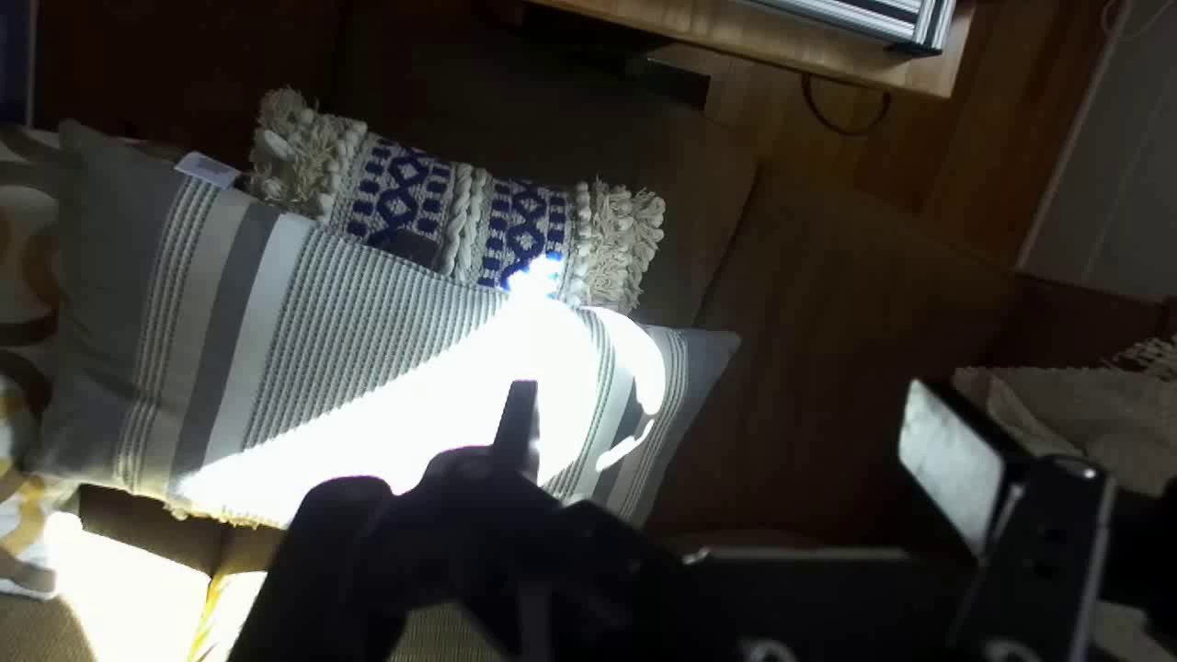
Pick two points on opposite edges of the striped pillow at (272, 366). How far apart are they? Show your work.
Real size ≈ 57.6 cm
Endpoints: (66, 300), (655, 490)
Apparent size = sqrt((655 - 66)^2 + (490 - 300)^2) = 619 px
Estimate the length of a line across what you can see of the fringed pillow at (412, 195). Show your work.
Real size ≈ 44.3 cm
Endpoints: (252, 150), (649, 263)
Apparent size = sqrt((649 - 252)^2 + (263 - 150)^2) = 413 px
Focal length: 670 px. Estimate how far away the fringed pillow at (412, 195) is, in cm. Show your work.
Depth = focal length * real size / apparent size = 670 * 44.3 / 413 = 71.9 cm
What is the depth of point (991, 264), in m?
1.079
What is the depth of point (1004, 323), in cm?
109.9
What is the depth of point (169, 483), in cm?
61.2
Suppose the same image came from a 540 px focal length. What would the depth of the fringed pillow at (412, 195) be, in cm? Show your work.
Depth = focal length * real size / apparent size = 540 * 44.3 / 413 = 57.9 cm
